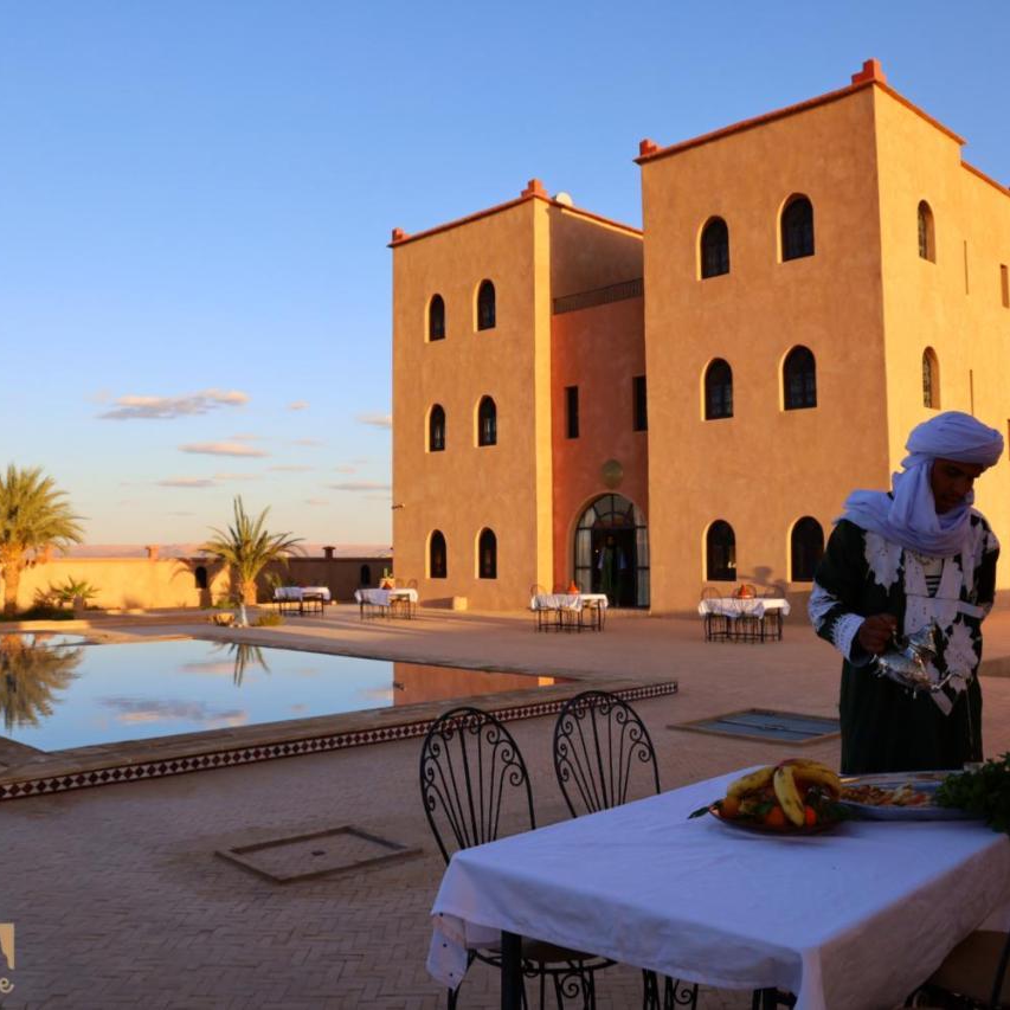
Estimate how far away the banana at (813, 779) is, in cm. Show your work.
Edge pixels: (779, 767), (836, 774)
Actual size: about 14.3 cm
Size in the image = sqrt((836 - 779)^2 + (774 - 767)^2) = 57 px
Focal length: about 1050 px
Distance from the camera = focal length * actual size / size in the image = 1050 * 14.3 / 57 = 263.4 cm
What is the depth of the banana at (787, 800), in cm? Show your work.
Edge pixels: (778, 766), (798, 827)
Actual size: about 15.2 cm
Size in the image = sqrt((798 - 778)^2 + (827 - 766)^2) = 64 px
Distance from the camera = focal length * actual size / size in the image = 1050 * 15.2 / 64 = 249.4 cm
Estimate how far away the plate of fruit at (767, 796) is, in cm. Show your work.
Edge pixels: (690, 814), (844, 814)
Actual size: about 37.2 cm
Size in the image = 844 - 690 = 154 px
Distance from the camera = focal length * actual size / size in the image = 1050 * 37.2 / 154 = 253.6 cm
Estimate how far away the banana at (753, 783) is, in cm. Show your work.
Edge pixels: (726, 791), (773, 775)
Actual size: about 12.2 cm
Size in the image = sqrt((773 - 726)^2 + (791 - 775)^2) = 50 px
Distance from the camera = focal length * actual size / size in the image = 1050 * 12.2 / 50 = 256.2 cm
